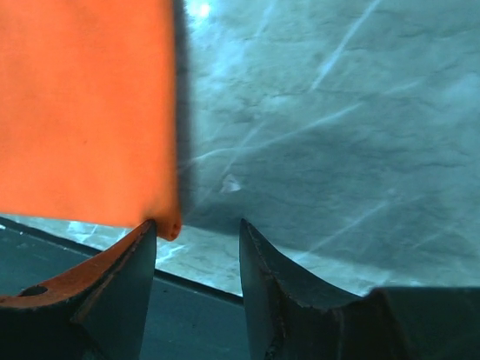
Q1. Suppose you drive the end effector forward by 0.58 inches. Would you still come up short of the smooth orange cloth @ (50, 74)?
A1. yes

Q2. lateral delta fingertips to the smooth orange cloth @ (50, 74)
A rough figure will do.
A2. Something like 2 inches to the left.

